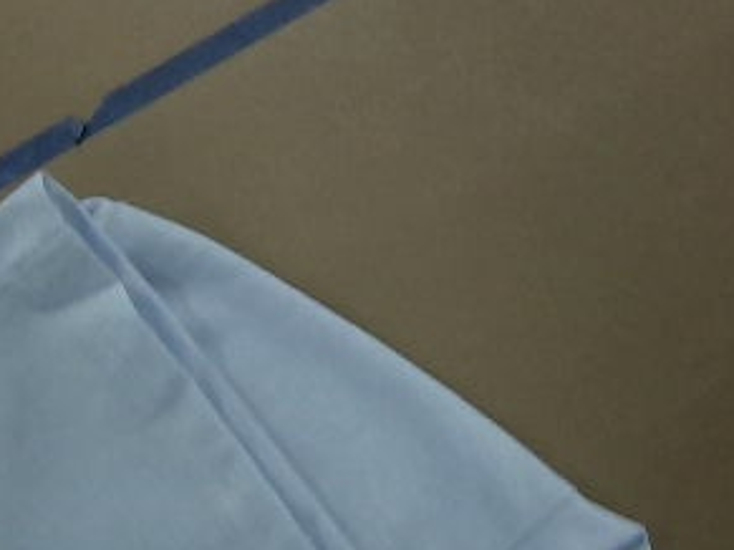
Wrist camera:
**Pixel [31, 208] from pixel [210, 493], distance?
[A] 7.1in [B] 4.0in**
B

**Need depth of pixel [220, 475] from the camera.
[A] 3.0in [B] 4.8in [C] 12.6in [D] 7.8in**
C

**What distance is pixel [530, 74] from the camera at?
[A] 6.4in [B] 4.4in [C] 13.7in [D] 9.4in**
C

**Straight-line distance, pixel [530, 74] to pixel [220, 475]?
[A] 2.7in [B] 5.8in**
B

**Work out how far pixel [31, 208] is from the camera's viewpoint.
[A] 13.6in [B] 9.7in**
A

